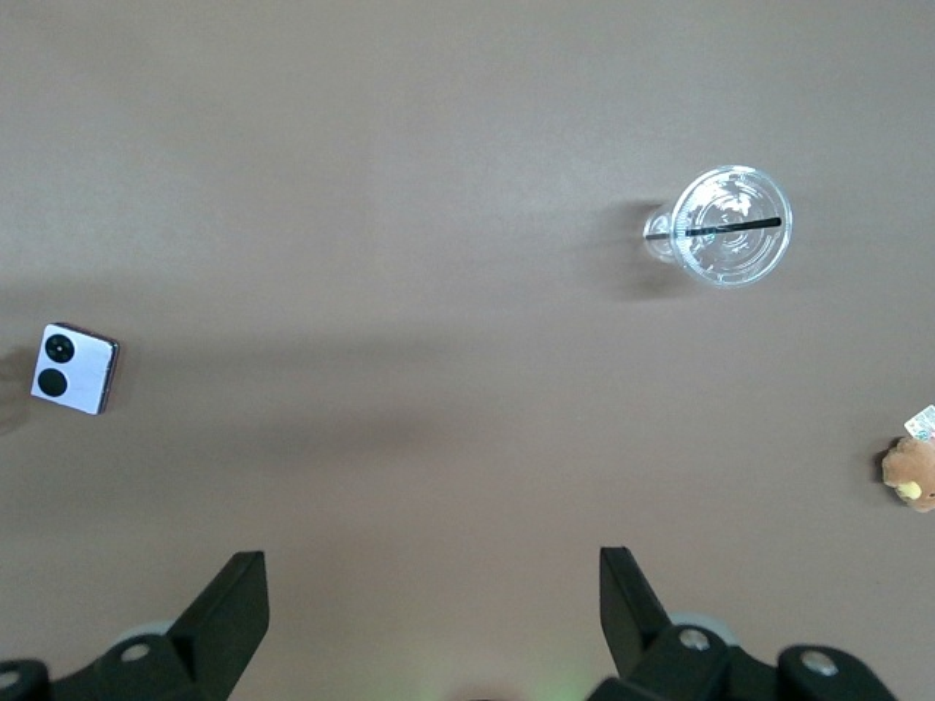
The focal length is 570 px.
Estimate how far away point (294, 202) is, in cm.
59.1
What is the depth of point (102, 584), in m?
0.672
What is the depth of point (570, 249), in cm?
59.4
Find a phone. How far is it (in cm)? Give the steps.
Pixel: (73, 367)
Endpoints: (37, 358), (110, 378)
Size in the image = √((110 − 37)² + (378 − 358)²) = 76 px
True size ≈ 8.2 cm
Depth = focal length × true size / size in the image = 570 × 8.2 / 76 = 61.5 cm
